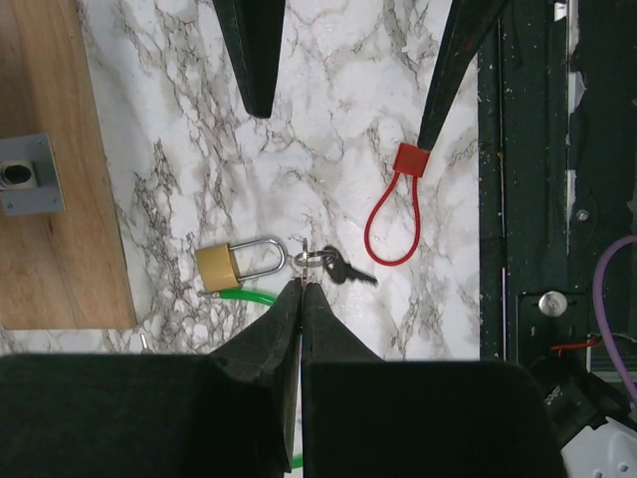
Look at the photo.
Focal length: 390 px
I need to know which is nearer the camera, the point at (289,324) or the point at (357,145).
point at (289,324)

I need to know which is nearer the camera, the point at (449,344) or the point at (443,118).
point at (443,118)

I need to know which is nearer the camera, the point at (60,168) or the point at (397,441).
point at (397,441)

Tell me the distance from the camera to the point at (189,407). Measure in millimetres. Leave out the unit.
33

